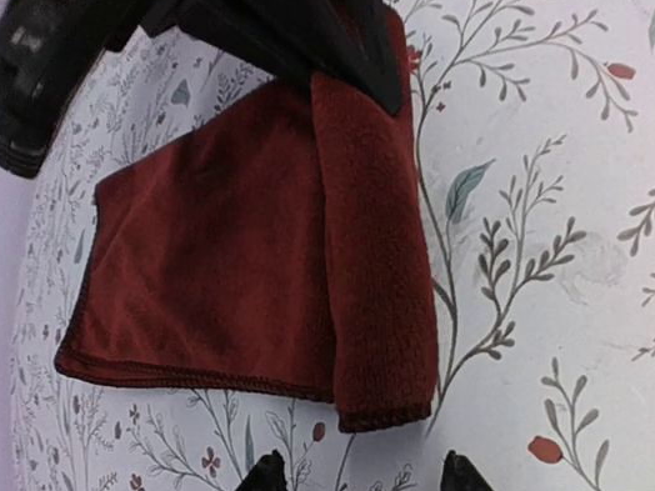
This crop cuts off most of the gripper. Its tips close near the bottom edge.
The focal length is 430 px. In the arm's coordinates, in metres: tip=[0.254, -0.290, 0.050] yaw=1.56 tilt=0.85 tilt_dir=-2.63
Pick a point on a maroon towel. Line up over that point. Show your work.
Maroon towel: at (259, 264)
Spot straight below the gripper: (434, 444)
Error right in the picture ≈ -0.070 m
Error up in the picture ≈ 0.068 m
Picture right, in the arm's axes = (cos(yaw), sin(yaw)) = (cos(1.56), sin(1.56)) = (0.011, 1.000)
Picture up, in the arm's axes = (-sin(yaw), cos(yaw)) = (-1.000, 0.011)
Move = error right · picture right + error up · picture up = -0.070 · (0.011, 1.000) + 0.068 · (-1.000, 0.011) = (-0.069, -0.069) m
Goal = tip + move = (0.254, -0.290) + (-0.069, -0.069) = (0.185, -0.359) m
Distance to move = √((-0.069)² + (-0.069)²) = 0.098 m
Lined up before moving (within 0.02 m)? 0.098 ≥ 0.02, so no
